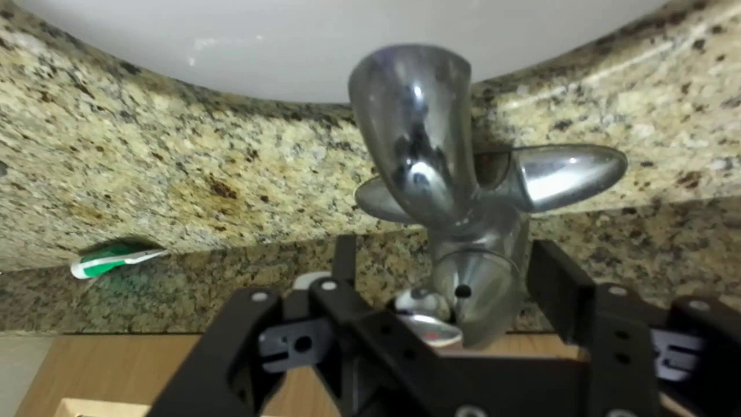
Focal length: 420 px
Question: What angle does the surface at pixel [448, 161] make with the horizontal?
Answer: about 37 deg

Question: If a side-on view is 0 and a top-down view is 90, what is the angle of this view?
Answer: about 34 deg

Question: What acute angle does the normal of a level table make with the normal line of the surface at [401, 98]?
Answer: about 32 deg

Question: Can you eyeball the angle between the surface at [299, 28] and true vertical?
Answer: about 88 deg

